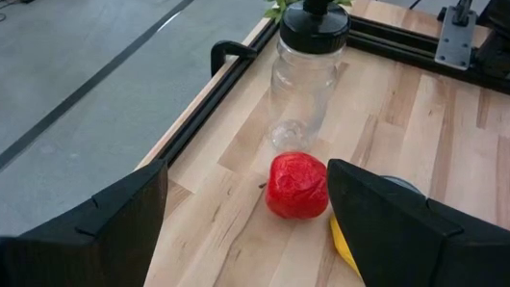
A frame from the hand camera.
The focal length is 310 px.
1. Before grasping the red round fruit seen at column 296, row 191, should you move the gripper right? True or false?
true
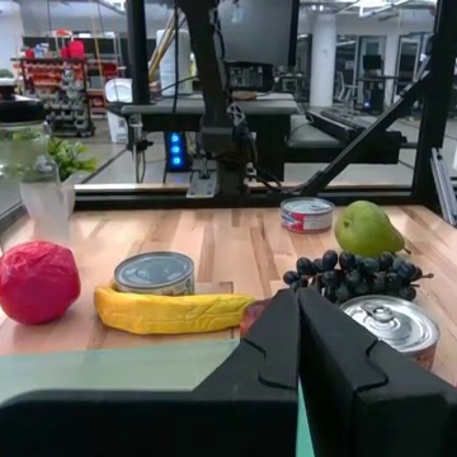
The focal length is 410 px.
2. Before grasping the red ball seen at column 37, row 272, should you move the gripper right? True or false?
false
